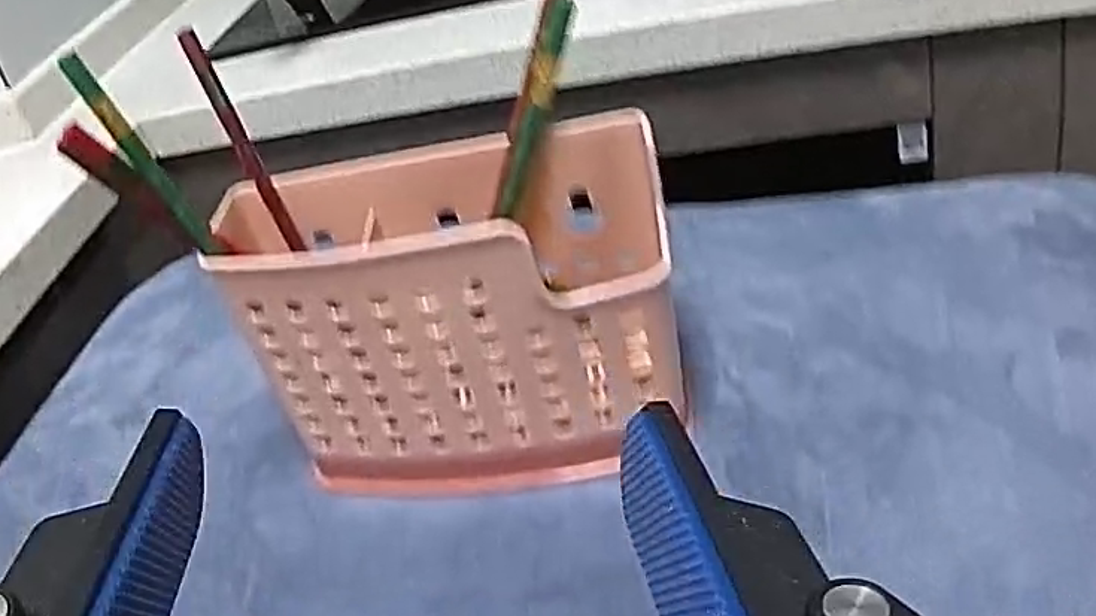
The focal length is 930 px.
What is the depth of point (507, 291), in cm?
34.8
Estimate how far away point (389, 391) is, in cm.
39.1
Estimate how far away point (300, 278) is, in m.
0.362
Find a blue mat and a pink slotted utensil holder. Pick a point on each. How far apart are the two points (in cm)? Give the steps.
Blue mat: at (1001, 394), depth ≈ 35.4 cm
Pink slotted utensil holder: at (454, 363), depth ≈ 37.4 cm
Difference in the image plane ≈ 25.3 cm
Depth difference = 37.4 − 35.4 = 2.0 cm
Total distance = √(difference in the image plane² + depth difference²) = √(25.3² + 2.0²) = 25.4 cm
